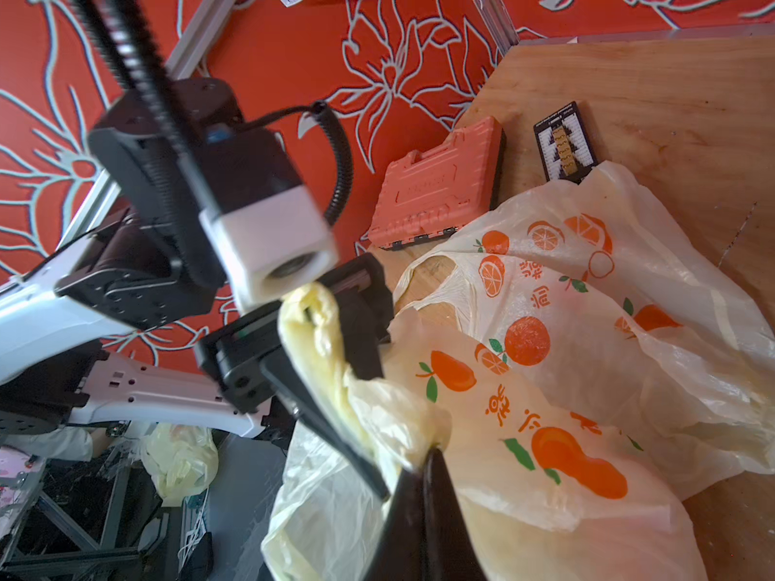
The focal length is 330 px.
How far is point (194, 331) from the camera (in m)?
0.698
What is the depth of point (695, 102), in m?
0.396
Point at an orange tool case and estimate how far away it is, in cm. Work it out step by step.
Position in the image: (440, 184)
Edge pixels: (371, 222), (500, 159)
Size in the image = sqrt((500 - 371)**2 + (222 - 159)**2) = 144 px
True size ~ 27.4 cm
Distance = focal length * true size / size in the image = 330 * 27.4 / 144 = 62.8 cm
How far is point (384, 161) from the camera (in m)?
0.738
